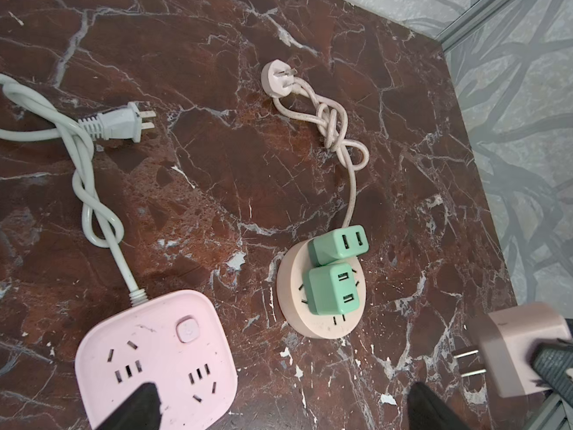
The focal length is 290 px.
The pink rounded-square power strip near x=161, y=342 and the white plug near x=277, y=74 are 28.0 cm apart.
